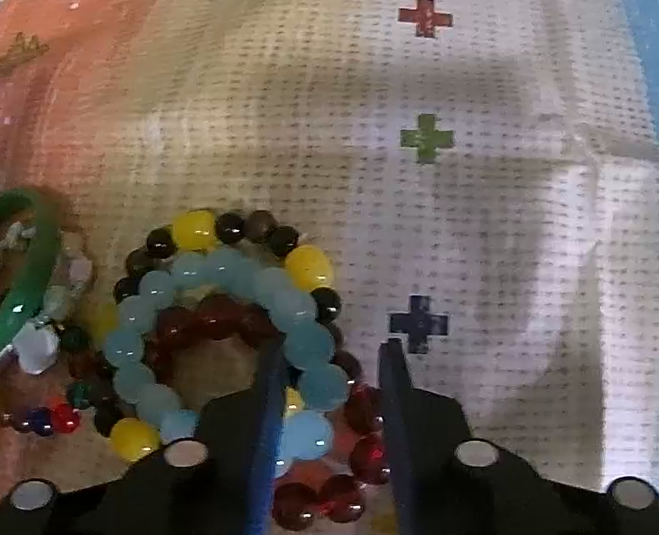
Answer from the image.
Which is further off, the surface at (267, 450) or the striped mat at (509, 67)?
It would be the striped mat at (509, 67).

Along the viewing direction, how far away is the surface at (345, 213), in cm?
Its depth is about 15.1 cm.

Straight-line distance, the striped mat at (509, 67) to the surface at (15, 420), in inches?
approx 8.1 in

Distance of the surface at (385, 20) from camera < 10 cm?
No.

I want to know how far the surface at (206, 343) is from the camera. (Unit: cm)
14.6 cm, roughly.

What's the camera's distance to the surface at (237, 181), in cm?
Maybe 15.8 cm.

